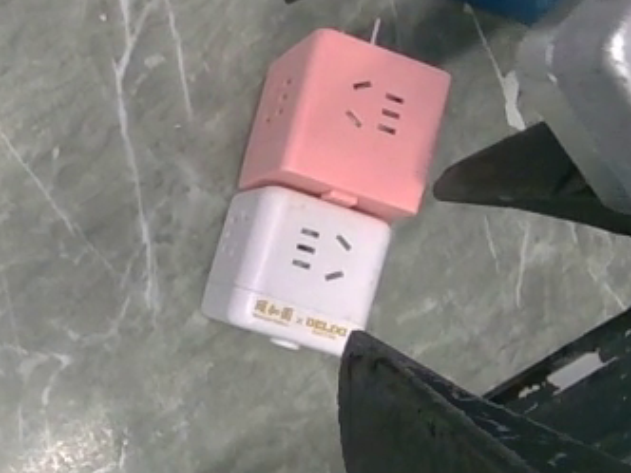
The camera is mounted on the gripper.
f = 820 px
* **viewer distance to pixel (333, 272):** 33 centimetres.
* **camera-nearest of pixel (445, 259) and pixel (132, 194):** Pixel (132, 194).
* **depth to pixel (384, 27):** 40 centimetres.
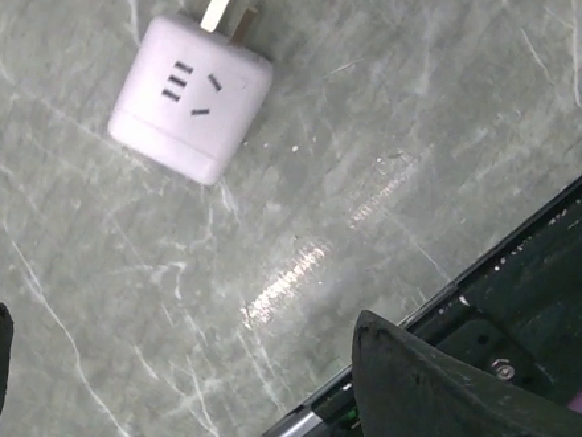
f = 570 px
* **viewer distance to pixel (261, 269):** 33 centimetres.
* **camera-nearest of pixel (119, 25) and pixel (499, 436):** Pixel (499, 436).
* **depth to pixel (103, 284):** 33 centimetres.
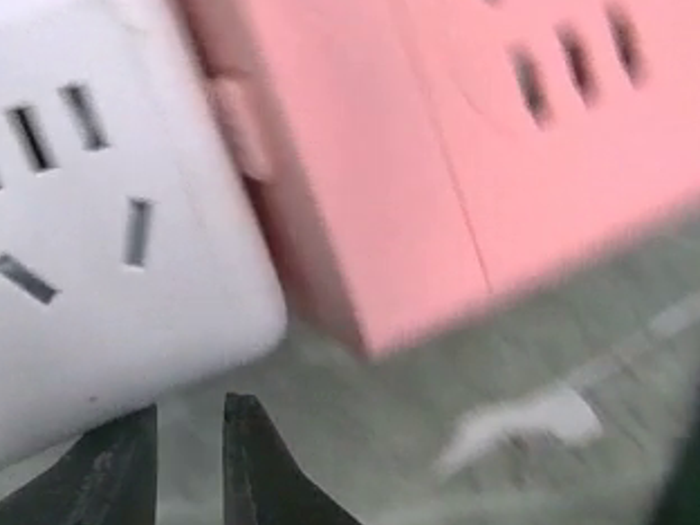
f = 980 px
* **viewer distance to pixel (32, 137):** 10 centimetres.
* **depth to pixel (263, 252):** 11 centimetres.
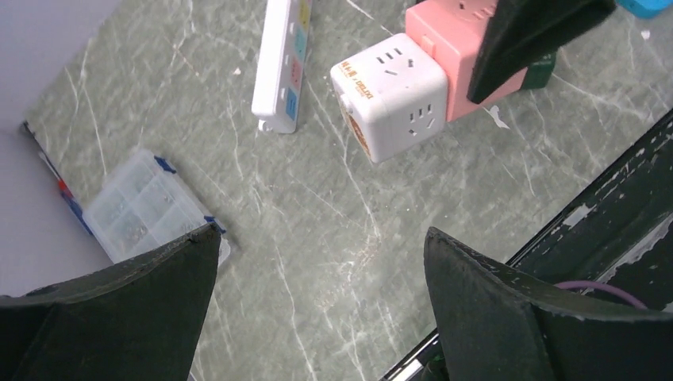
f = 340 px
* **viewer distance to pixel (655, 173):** 35 centimetres.
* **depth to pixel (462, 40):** 19 centimetres.
